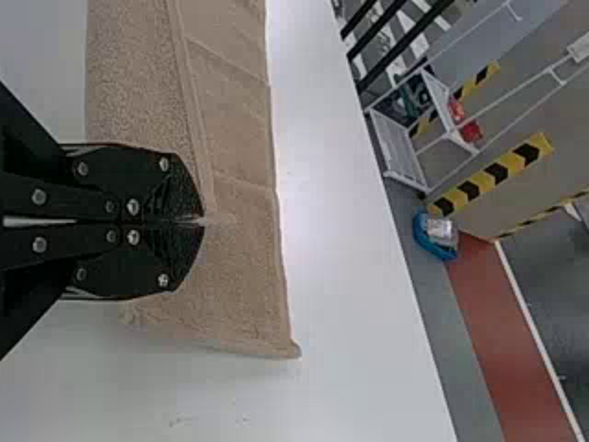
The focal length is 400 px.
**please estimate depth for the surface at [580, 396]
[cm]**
249.9 cm

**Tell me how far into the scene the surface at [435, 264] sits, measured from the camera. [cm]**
222.6 cm

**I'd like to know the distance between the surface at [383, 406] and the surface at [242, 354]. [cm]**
16.5 cm

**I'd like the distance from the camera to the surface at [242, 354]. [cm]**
34.2 cm

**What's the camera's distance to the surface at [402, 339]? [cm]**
46.8 cm

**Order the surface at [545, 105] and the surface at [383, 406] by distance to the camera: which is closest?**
the surface at [383, 406]

